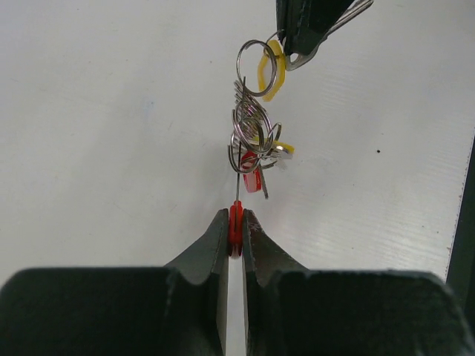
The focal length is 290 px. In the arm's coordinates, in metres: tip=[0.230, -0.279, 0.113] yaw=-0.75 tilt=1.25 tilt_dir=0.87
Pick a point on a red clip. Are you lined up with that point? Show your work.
Red clip: at (234, 233)
Where the gripper would land if lowered straight down: (250, 248)
Error right in the image ≈ 0.005 m, after correcting for the viewing angle (in raw pixels, the point is left of the landing spot)
Error up in the image ≈ -0.012 m, after correcting for the viewing angle (in raw pixels, the point is above the landing spot)
Image right, in the arm's axes = (cos(yaw), sin(yaw)) = (cos(-0.75), sin(-0.75)) = (0.732, -0.682)
Image up, in the arm's axes = (-sin(yaw), cos(yaw)) = (0.682, 0.732)
Move = error right × image right + error up × image up = 0.005 × (0.732, -0.682) + (-0.012) × (0.682, 0.732) = (-0.005, -0.012) m
Goal = tip + move = (0.230, -0.279) + (-0.005, -0.012) = (0.225, -0.291) m
Length of the move = √((-0.005)² + (-0.012)²) = 0.013 m
Lined up (within 0.02 m)? 0.013 < 0.02, so yes
